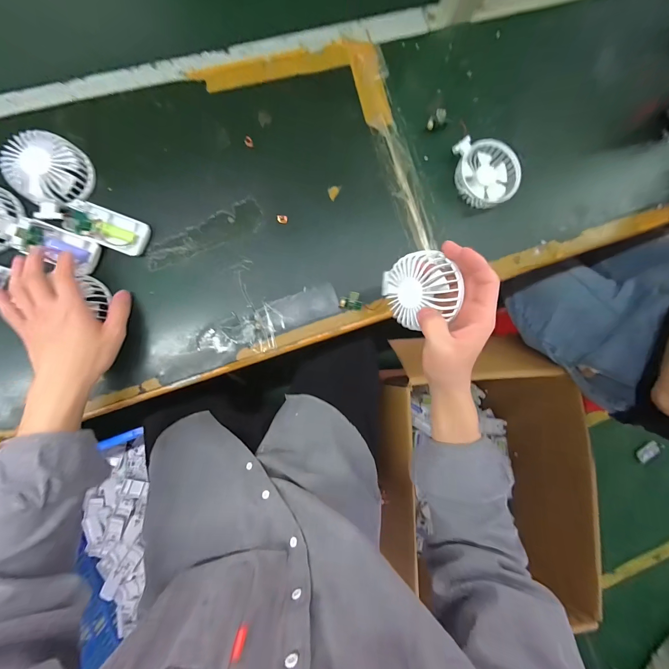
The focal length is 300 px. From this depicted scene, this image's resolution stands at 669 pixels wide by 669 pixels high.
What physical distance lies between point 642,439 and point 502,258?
1.328m

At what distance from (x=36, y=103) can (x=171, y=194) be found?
8.10 inches

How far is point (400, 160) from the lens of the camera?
440 mm

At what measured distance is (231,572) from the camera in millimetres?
335

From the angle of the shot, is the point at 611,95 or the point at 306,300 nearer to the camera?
the point at 306,300

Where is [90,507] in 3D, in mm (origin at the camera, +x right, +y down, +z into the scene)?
(-712, 503, 862)

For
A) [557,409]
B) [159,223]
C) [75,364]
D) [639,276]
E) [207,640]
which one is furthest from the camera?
[557,409]

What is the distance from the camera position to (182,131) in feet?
1.337

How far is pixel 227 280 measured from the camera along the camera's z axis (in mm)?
408

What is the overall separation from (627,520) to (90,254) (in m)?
1.978

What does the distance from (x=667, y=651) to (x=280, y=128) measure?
211.6cm

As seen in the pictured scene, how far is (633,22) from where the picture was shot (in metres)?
0.465

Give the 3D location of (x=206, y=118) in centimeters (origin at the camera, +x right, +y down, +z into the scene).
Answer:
(-18.0, -30.4, 41.6)

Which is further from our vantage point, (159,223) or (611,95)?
(611,95)

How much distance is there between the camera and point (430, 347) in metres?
0.287

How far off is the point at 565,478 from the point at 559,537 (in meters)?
0.141

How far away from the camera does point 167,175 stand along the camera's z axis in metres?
0.405

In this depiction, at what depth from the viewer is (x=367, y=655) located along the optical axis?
0.235 m

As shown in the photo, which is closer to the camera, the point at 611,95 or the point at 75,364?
the point at 75,364

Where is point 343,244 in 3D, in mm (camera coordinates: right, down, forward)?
(13, -131, 428)

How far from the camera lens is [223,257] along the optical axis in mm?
409

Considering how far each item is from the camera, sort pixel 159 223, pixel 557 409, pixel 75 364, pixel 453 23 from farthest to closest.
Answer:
pixel 557 409 > pixel 453 23 > pixel 159 223 > pixel 75 364

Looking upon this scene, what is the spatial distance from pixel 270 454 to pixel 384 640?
0.961 feet
